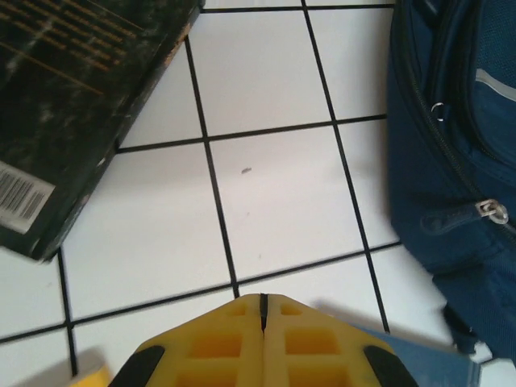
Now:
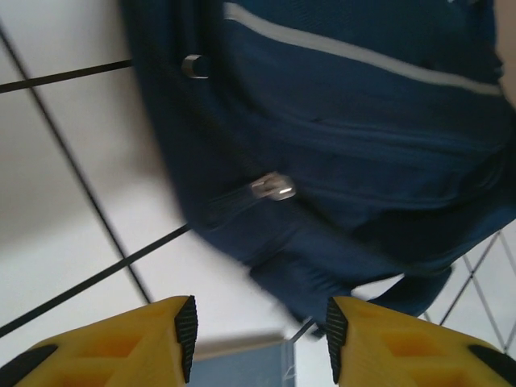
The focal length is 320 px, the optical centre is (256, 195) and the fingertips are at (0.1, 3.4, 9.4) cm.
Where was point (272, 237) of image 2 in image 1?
[476, 250]
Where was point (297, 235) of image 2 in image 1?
[503, 253]
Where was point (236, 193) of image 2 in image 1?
[457, 209]
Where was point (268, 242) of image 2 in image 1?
[470, 253]
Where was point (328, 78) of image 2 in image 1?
out of view
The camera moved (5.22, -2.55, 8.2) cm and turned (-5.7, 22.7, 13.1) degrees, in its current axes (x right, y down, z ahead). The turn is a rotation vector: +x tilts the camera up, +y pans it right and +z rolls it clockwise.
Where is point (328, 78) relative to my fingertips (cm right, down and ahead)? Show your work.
In image 1: out of view, so can't triangulate
Estimated depth ≈ 18.5 cm
Right of the camera = (x − centre x) × depth ÷ focal length = (328 − 256) × 18.5 ÷ 320 = 4.2 cm
Down from the camera = (y − centre y) × depth ÷ focal length = (78 − 195) × 18.5 ÷ 320 = -6.8 cm
Offset = (right, down, depth) − fingertips = (4.2, -6.8, 18.5) − (0.1, 3.4, 9.4) = (4.1, -10.2, 9.1) cm
Is that point where the fingertips would close? no
